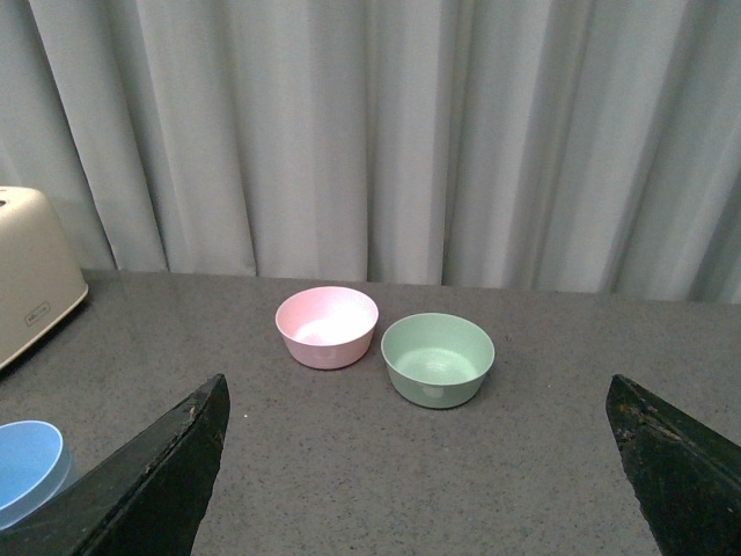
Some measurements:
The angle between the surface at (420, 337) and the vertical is 24 degrees.
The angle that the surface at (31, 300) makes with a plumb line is 0 degrees.
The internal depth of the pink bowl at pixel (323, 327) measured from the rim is 4.5 cm.
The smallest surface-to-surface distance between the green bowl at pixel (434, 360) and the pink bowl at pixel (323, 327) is 1.3 cm.
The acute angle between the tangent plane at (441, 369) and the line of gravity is 82 degrees.
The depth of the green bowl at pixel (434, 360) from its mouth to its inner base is 4.3 cm.
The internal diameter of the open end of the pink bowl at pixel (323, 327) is 11.8 cm.
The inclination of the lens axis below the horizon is 29 degrees.
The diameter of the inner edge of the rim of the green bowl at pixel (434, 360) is 11.0 cm.
